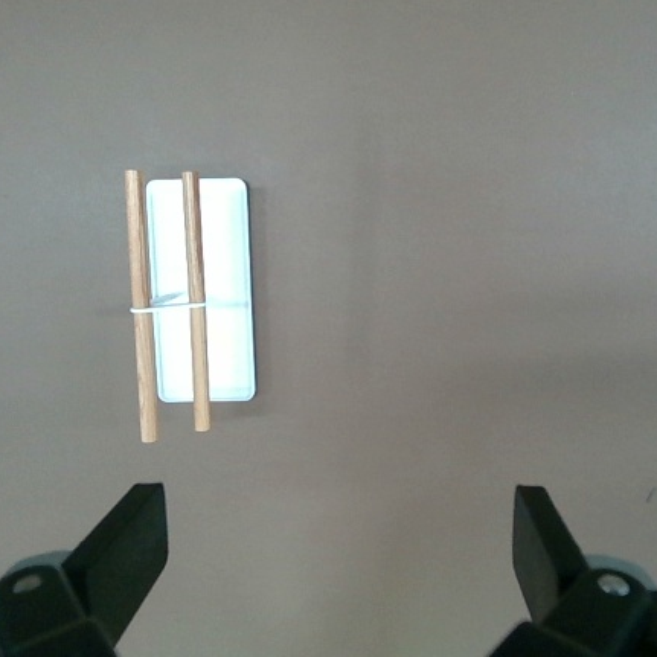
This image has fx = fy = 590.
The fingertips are 48.7 cm off the table.
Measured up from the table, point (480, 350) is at 0.0 cm.
